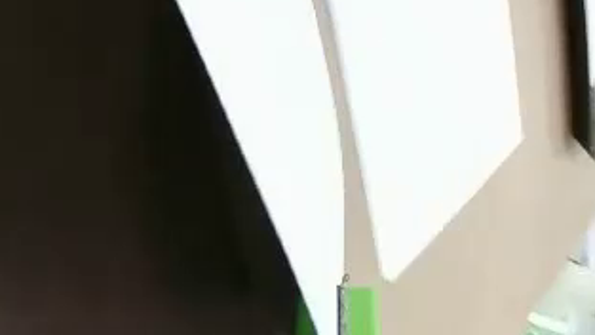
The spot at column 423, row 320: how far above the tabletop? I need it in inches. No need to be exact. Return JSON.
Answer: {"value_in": 0}
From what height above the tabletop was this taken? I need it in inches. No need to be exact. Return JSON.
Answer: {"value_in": 9}
